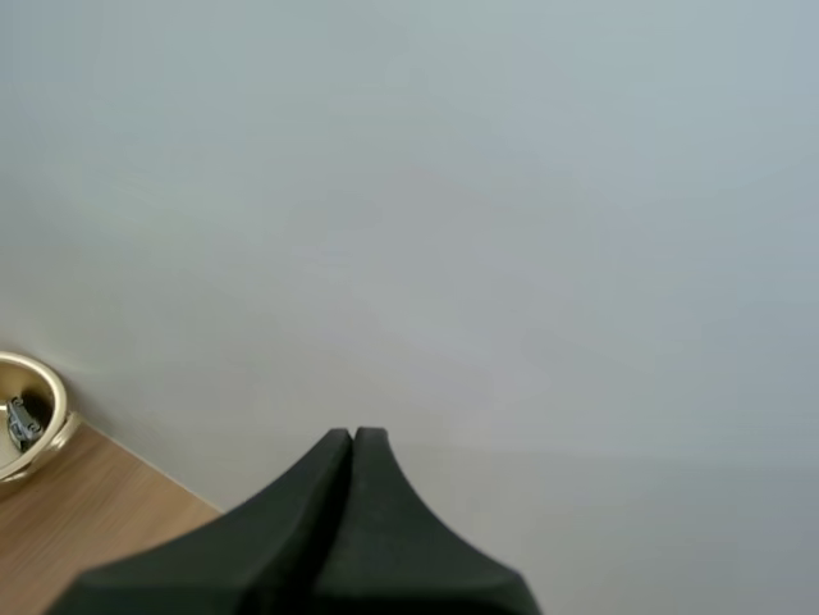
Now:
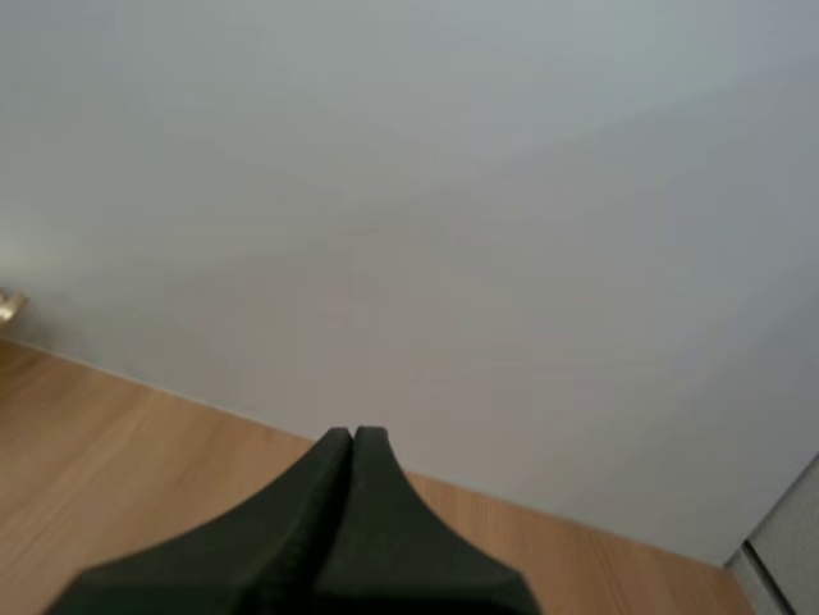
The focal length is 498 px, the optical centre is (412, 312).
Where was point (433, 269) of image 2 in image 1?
[470, 510]
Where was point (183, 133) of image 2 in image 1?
[218, 324]
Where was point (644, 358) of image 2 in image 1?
out of view
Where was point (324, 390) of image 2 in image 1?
hidden
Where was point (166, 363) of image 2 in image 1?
[206, 481]
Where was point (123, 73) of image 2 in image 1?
[160, 258]
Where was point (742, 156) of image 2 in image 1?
out of view
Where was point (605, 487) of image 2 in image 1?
out of view
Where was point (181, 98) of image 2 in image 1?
[215, 294]
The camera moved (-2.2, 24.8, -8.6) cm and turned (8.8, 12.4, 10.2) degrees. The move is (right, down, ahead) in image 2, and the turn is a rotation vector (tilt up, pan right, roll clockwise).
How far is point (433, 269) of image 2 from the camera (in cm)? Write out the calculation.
In image 1: (470, 510)
Lens distortion: small
Corrected for the turn = (470, 510) rotated by (-8.8, -12.4, -10.2) degrees = (406, 597)
Shift in y = 597 − 269 = 328 px
Pixels from centre = 597 − 312 = 285 px
Depth = (focal length × move down − pixels from centre × move ahead) ÷ shift = (498 × 24.8 − 285 × (-8.6)) ÷ 328 = (12350.4 − (-2451)) ÷ 328 = 14801.4 ÷ 328 = 45.1 cm
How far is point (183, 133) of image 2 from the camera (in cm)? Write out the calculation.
In image 1: (218, 324)
Lens distortion: small
Corrected for the turn = (218, 324) rotated by (-8.8, -12.4, -10.2) degrees = (88, 458)
Shift in y = 458 − 133 = 325 px
Pixels from centre = 458 − 312 = 146 px
Depth = (focal length × move down − pixels from centre × move ahead) ÷ shift = (498 × 24.8 − 146 × (-8.6)) ÷ 325 = (12350.4 − (-1255.6)) ÷ 325 = 13606 ÷ 325 = 41.9 cm
